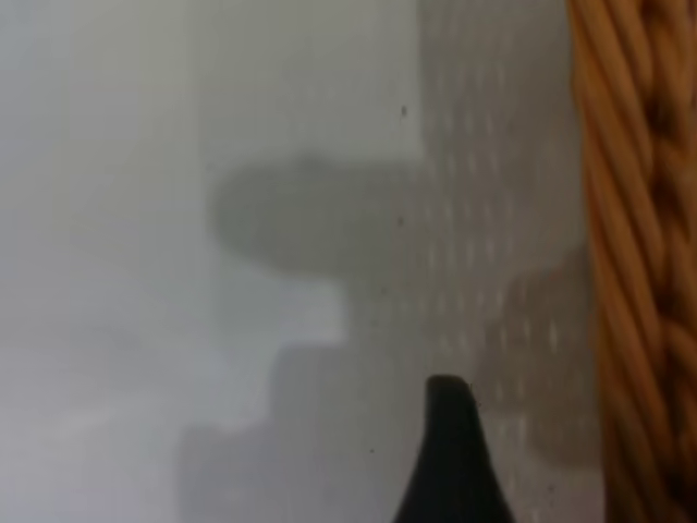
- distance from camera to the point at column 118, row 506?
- Roughly 179 mm
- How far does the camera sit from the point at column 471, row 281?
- Roughly 178 mm
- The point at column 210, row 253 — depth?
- Roughly 181 mm
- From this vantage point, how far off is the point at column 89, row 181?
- Roughly 181 mm
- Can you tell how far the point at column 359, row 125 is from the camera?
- Roughly 179 mm
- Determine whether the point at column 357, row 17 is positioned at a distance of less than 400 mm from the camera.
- Yes
